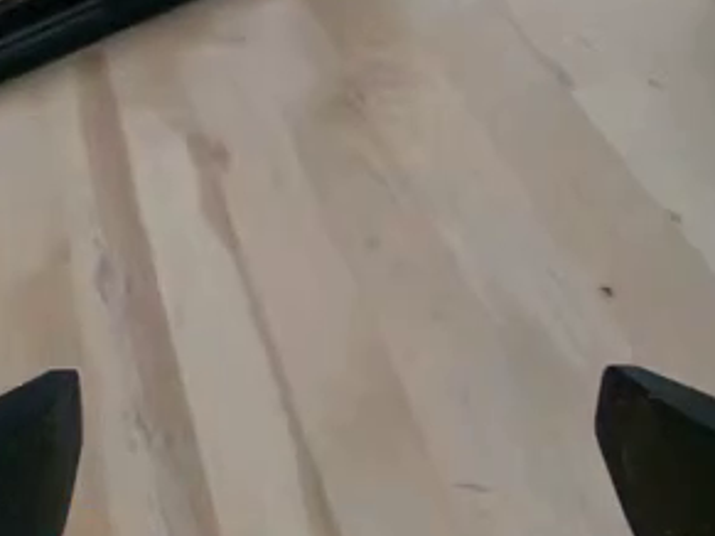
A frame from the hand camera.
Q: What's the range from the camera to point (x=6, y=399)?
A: 8.9cm
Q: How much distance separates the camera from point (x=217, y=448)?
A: 34.8cm
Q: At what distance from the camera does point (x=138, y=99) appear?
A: 49.2cm
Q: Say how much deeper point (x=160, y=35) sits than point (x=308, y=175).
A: 9.6cm
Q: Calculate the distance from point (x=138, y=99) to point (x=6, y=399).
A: 43.4cm
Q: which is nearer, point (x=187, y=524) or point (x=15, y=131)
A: point (x=187, y=524)
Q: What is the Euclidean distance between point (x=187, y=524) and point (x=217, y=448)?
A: 3.5cm
